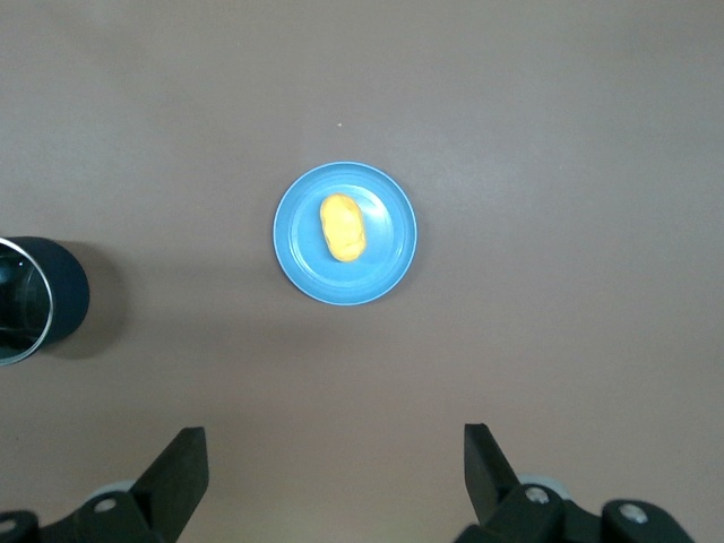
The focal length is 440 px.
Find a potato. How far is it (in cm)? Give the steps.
Location: (343, 226)
Endpoints: (336, 194), (350, 261)
Span in pixels = sqrt((350 - 336)^2 + (261 - 194)^2) = 68 px
Physical span ≈ 9.1 cm
Depth = focal length * physical span / span in pixels = 440 * 9.1 / 68 = 58.9 cm
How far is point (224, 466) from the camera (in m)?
0.674
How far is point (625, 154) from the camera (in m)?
0.608
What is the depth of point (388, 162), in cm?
61.1
